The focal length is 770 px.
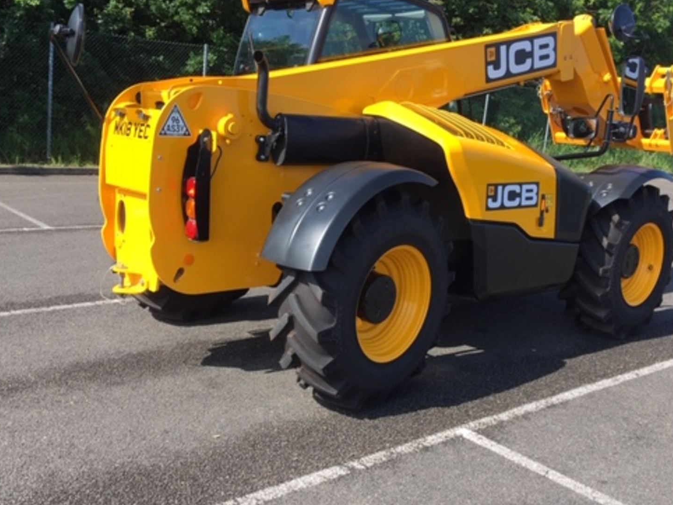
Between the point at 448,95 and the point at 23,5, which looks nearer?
the point at 448,95

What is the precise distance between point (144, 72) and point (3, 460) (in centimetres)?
1315

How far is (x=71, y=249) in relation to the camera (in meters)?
8.03

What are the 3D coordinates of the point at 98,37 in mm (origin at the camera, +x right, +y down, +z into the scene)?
(-4631, -4188, 15006)

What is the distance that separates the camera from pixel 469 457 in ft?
12.6

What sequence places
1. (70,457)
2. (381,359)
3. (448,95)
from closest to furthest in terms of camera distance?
(70,457) < (381,359) < (448,95)

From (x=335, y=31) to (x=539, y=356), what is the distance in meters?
2.67

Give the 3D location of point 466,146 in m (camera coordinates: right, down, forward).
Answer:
(0.79, -0.65, 4.68)

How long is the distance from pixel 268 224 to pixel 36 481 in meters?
2.00

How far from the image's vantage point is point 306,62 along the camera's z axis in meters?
5.03

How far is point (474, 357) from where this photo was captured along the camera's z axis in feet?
17.6

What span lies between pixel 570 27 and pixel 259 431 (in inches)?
166

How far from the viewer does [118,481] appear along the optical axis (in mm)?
3433

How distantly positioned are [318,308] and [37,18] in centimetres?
1309

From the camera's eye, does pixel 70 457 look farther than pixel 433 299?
No

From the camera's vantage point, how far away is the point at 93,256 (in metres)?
7.80

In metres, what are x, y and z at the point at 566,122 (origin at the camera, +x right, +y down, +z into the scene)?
(2.10, -1.18, 6.96)

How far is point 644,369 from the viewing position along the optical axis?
5.33m

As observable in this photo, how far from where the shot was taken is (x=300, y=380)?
4262 mm

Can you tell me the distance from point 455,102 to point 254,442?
318 cm

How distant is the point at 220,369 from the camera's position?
4879 mm

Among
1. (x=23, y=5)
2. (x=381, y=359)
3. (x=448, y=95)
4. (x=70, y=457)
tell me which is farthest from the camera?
(x=23, y=5)

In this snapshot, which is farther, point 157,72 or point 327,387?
point 157,72
